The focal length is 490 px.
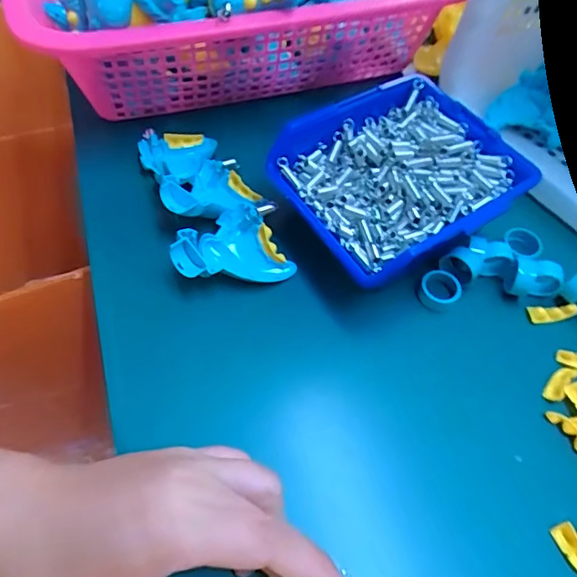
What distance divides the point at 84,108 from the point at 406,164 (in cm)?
24.9

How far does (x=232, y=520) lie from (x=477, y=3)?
376 mm

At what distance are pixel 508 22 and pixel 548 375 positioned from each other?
0.266 metres

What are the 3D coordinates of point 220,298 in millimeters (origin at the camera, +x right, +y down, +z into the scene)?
(-44, 7, 321)

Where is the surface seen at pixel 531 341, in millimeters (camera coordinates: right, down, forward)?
(156, 34, 318)

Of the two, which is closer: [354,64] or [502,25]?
[502,25]

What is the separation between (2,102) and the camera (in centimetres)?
79.9

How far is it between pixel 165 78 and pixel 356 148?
0.503ft

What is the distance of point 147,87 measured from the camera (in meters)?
0.370

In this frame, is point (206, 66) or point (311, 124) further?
point (206, 66)

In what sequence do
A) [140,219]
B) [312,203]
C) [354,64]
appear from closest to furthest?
[312,203] → [140,219] → [354,64]

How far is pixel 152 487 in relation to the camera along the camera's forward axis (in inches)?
8.12

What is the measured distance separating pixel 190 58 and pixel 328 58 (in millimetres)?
112

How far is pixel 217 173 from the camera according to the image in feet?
1.194

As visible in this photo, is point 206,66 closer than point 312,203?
No

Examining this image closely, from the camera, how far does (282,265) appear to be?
330 mm

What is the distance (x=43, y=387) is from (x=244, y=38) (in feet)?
1.318

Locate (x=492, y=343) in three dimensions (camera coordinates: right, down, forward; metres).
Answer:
(0.131, 0.035, 0.317)

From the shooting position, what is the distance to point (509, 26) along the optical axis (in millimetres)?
380

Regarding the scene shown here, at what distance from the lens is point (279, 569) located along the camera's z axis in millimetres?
193

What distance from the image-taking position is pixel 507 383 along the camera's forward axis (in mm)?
306

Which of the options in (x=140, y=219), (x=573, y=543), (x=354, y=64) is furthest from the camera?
(x=354, y=64)

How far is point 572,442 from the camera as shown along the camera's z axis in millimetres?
280
